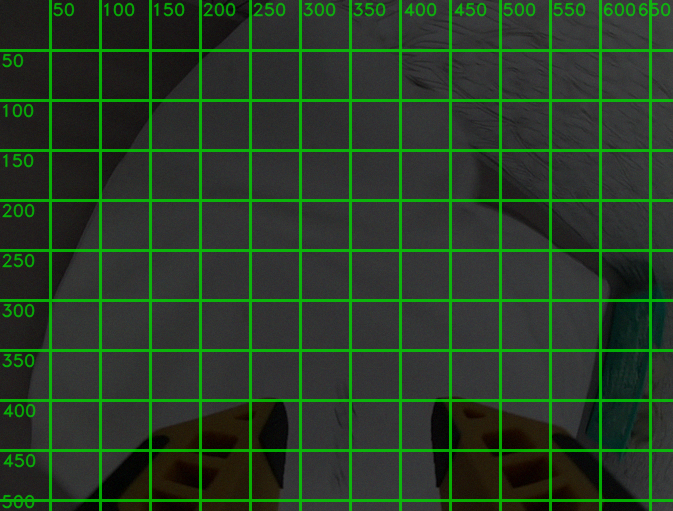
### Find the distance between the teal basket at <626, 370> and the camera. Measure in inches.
about 18.4in

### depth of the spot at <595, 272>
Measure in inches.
about 18.8in

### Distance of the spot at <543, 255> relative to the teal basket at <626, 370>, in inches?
about 15.5in

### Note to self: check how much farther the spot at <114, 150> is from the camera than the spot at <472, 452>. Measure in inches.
about 3.1in

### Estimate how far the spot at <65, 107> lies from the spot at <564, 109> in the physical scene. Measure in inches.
about 12.4in

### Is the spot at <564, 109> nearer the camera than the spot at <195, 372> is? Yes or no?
no

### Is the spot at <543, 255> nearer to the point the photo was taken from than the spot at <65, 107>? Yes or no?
no

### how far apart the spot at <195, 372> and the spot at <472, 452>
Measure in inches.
about 5.6in

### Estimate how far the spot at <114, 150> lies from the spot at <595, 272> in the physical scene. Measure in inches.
about 24.9in

